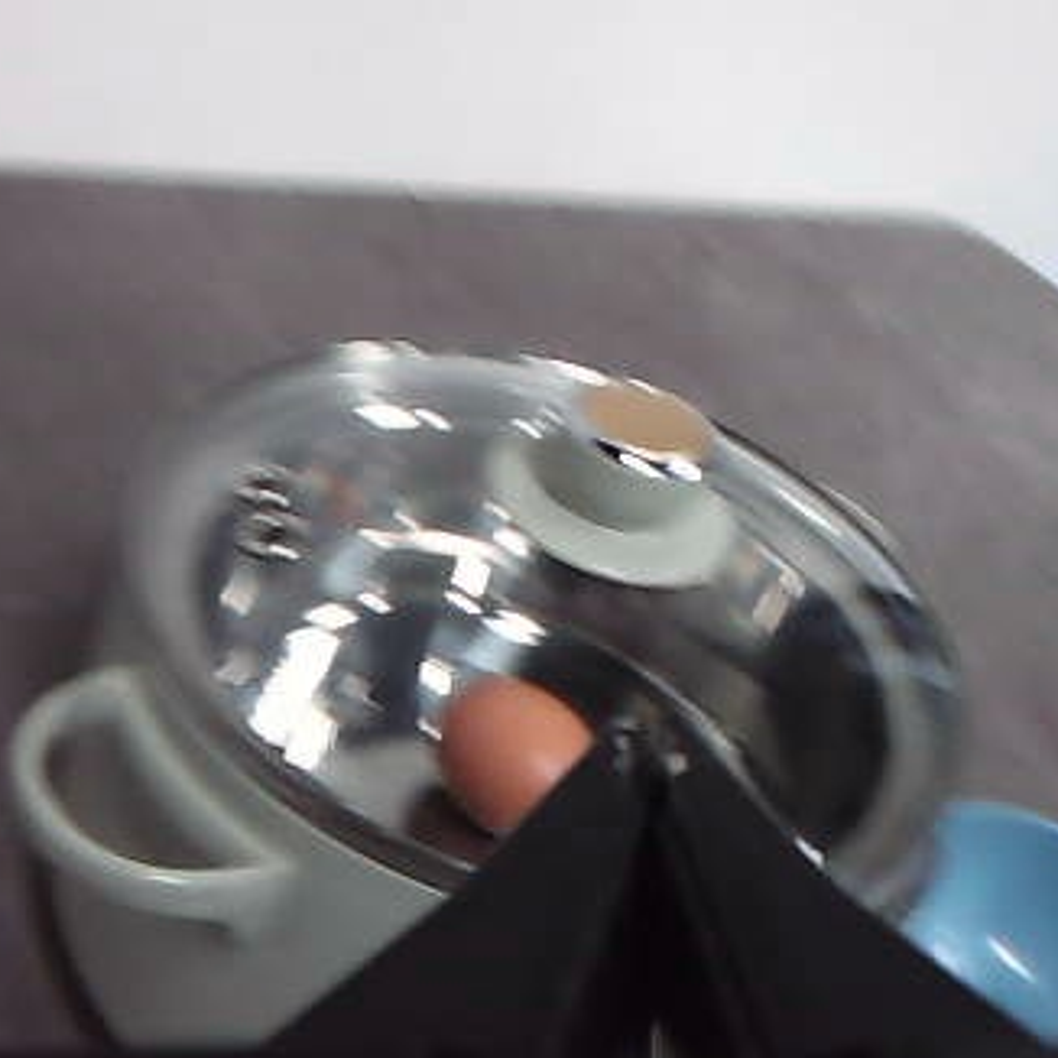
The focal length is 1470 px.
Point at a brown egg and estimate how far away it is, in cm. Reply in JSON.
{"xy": [511, 741], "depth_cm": 44.4}
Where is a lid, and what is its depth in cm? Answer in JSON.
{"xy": [387, 520], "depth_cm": 44.4}
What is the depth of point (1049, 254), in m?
1.39
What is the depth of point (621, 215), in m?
1.03
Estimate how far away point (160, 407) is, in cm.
66.4
